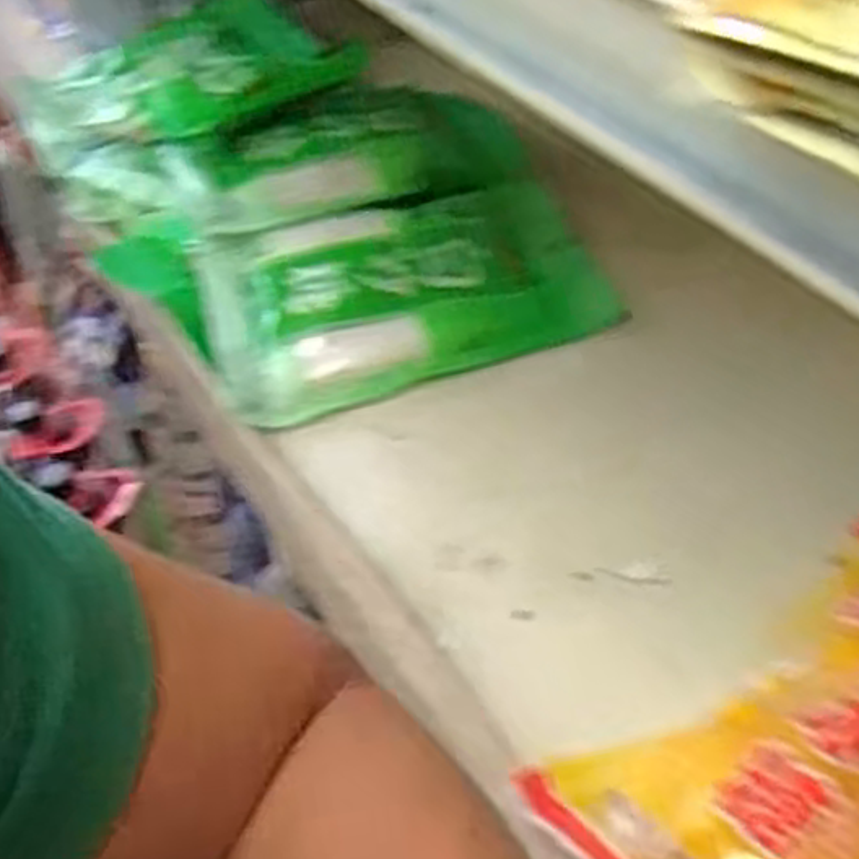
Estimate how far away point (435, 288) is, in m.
0.70
